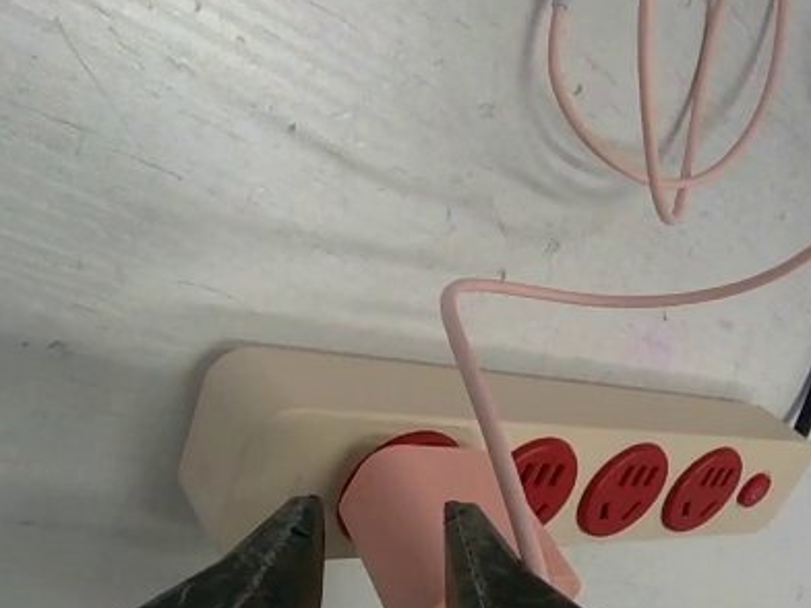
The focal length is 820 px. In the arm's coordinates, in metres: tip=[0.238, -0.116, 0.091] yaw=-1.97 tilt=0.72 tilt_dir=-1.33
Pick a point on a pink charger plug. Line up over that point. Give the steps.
Pink charger plug: pixel (392, 507)
Spot straight below the gripper: (276, 430)
Error right in the picture ≈ 0.016 m
Error up in the picture ≈ -0.015 m
Picture right, in the arm's axes = (cos(yaw), sin(yaw)) = (cos(-1.97), sin(-1.97)) = (-0.389, -0.921)
Picture up, in the arm's axes = (-sin(yaw), cos(yaw)) = (0.921, -0.389)
Move = error right · picture right + error up · picture up = 0.016 · (-0.389, -0.921) + (-0.015) · (0.921, -0.389) = (-0.020, -0.009) m
Goal = tip + move = (0.238, -0.116) + (-0.020, -0.009) = (0.218, -0.125) m
Distance to move = √((-0.020)² + (-0.009)²) = 0.022 m
Lined up already (within 0.02 m)? 0.022 ≥ 0.02, so no
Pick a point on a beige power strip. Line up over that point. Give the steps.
Beige power strip: pixel (617, 462)
Spot straight below the gripper: (276, 430)
Error right in the picture ≈ 0.110 m
Error up in the picture ≈ -0.042 m
Picture right, in the arm's axes = (cos(yaw), sin(yaw)) = (cos(-1.97), sin(-1.97)) = (-0.389, -0.921)
Picture up, in the arm's axes = (-sin(yaw), cos(yaw)) = (0.921, -0.389)
Move = error right · picture right + error up · picture up = 0.110 · (-0.389, -0.921) + (-0.042) · (0.921, -0.389) = (-0.081, -0.085) m
Goal = tip + move = (0.238, -0.116) + (-0.081, -0.085) = (0.157, -0.201) m
Distance to move = √((-0.081)² + (-0.085)²) = 0.117 m
Lined up already (within 0.02 m)? 0.117 ≥ 0.02, so no
